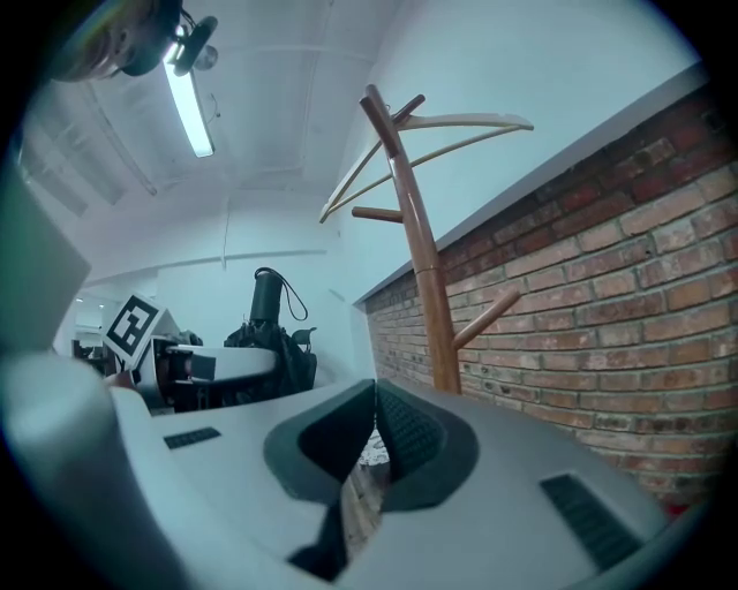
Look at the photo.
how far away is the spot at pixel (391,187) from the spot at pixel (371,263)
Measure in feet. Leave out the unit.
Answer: 1.8
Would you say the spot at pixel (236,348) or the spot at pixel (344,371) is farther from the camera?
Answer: spot at pixel (344,371)
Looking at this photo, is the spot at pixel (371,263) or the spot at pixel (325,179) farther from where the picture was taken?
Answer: spot at pixel (325,179)
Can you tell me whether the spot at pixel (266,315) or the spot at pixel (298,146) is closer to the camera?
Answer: spot at pixel (266,315)
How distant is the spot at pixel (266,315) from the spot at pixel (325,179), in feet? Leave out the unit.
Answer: 8.6
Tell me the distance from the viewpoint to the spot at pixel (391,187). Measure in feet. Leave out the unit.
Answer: 2.8
